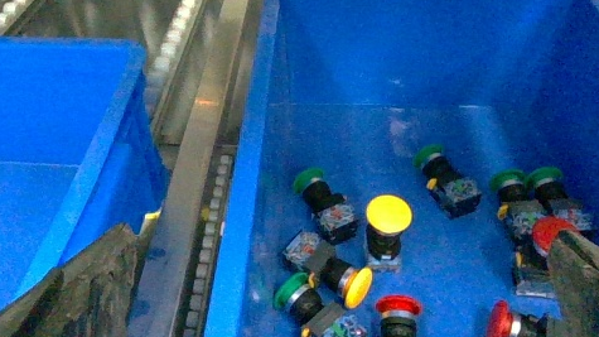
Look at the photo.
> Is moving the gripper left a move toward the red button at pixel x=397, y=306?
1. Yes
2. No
2.
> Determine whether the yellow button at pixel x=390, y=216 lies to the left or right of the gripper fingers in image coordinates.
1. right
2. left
1.
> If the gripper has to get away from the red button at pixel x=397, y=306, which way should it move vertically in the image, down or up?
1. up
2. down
1.
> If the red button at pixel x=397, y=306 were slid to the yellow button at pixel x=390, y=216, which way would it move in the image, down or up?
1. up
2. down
1.
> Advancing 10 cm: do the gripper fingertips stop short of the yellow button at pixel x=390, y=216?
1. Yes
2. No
1.
